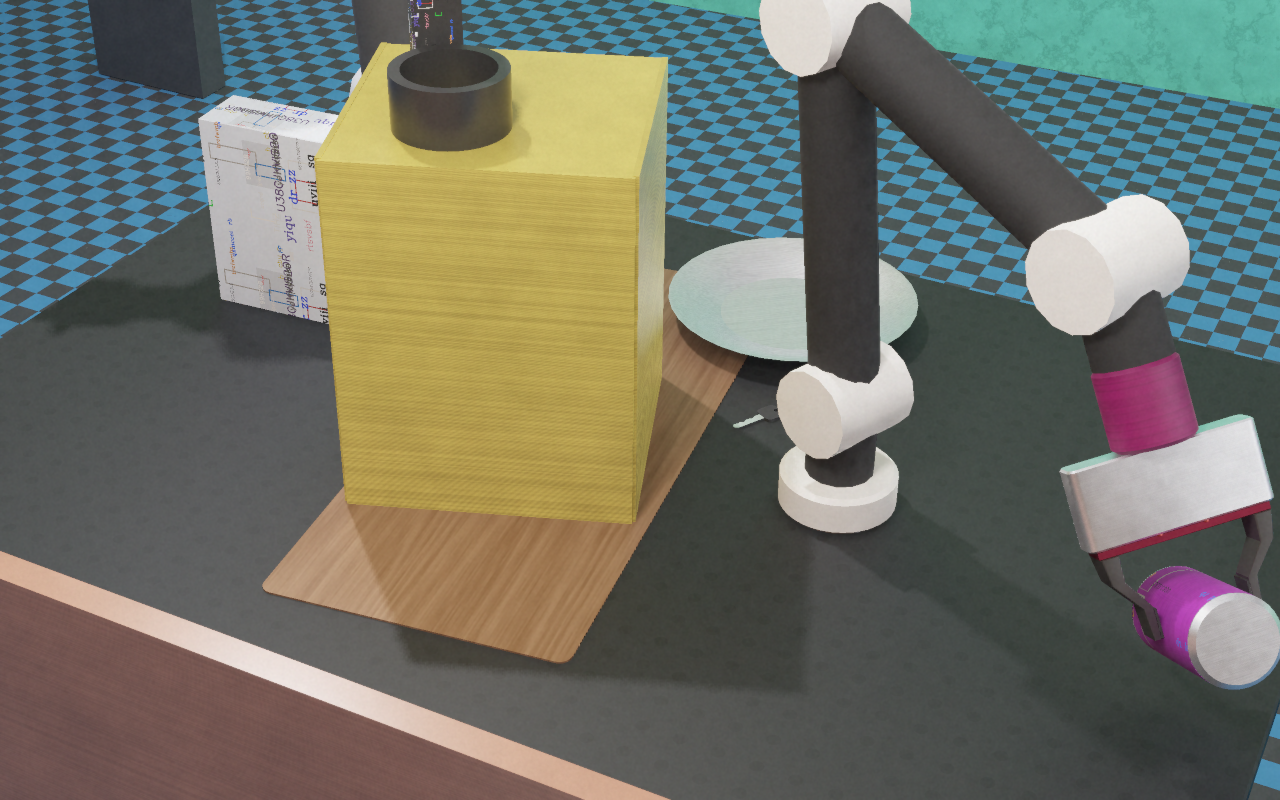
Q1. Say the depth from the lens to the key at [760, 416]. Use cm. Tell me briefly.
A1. 171 cm.

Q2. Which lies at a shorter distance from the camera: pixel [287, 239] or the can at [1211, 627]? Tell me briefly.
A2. The can at [1211, 627].

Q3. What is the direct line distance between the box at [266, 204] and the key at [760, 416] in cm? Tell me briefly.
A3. Approximately 51 cm.

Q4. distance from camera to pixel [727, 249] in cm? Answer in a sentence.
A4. Its depth is about 193 cm.

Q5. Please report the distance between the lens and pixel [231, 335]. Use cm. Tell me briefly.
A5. 182 cm, roughly.

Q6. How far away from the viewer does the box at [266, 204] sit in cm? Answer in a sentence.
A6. The camera is 179 cm from the box at [266, 204].

